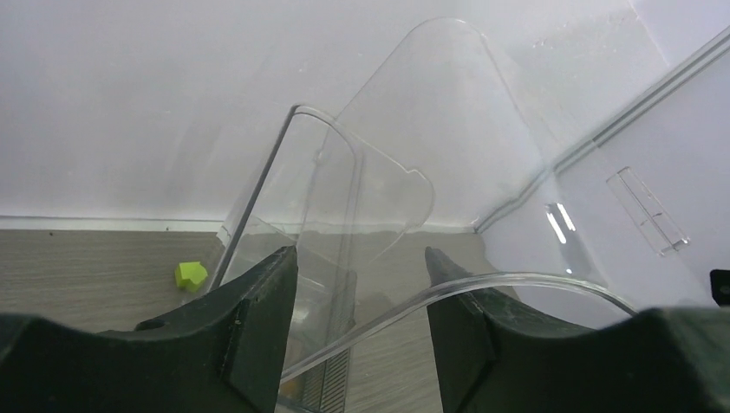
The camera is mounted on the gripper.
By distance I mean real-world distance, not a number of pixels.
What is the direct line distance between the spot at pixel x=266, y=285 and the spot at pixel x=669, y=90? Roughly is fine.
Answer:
1026 millimeters
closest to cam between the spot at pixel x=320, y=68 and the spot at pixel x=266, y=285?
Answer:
the spot at pixel x=266, y=285
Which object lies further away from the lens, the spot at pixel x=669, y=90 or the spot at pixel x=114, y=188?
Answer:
the spot at pixel x=669, y=90
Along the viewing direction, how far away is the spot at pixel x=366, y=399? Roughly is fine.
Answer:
551 millimeters
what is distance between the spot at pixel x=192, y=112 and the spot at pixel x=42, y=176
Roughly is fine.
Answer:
180 millimeters
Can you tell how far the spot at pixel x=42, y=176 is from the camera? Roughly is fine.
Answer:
417 millimeters
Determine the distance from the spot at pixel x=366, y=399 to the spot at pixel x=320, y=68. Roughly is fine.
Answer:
467 millimeters
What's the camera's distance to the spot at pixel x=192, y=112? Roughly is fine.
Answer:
429 millimeters
